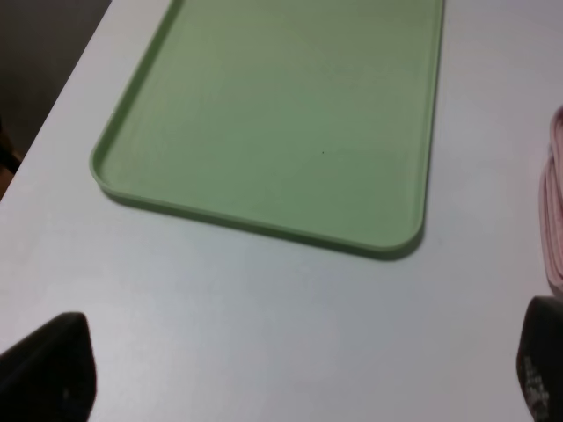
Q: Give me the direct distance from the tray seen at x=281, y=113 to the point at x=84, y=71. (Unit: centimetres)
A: 16.9
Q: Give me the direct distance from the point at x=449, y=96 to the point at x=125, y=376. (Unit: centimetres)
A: 32.1
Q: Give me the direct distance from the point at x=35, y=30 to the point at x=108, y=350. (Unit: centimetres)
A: 65.9
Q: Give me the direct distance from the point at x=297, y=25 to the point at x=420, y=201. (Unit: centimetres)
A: 20.2
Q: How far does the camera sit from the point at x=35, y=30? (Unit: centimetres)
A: 81.1
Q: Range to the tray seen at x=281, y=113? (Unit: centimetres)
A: 41.9
